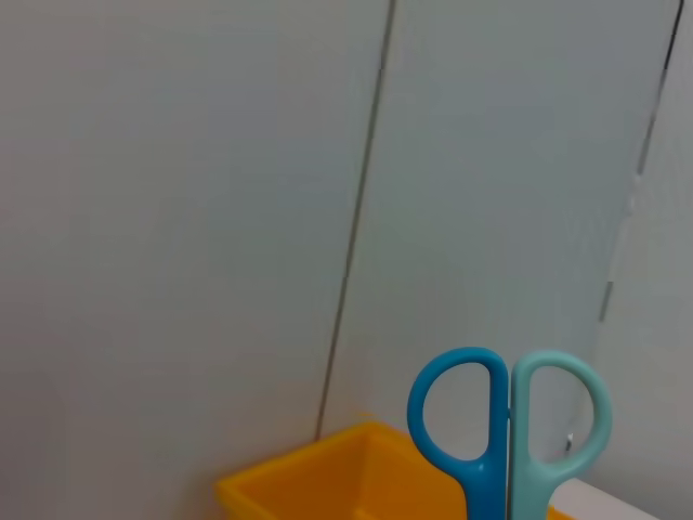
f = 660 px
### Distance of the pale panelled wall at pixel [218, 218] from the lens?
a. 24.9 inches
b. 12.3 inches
b

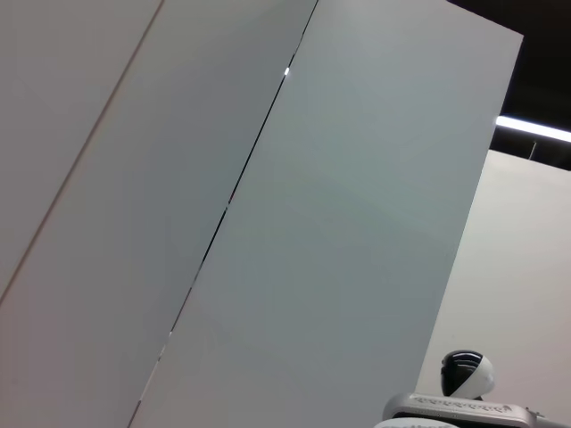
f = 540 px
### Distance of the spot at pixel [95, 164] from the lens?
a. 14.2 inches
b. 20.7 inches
b

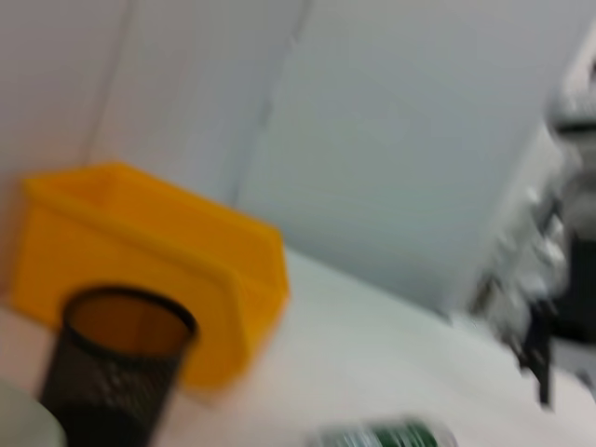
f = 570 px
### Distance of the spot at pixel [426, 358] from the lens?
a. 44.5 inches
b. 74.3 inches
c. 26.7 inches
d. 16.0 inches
c

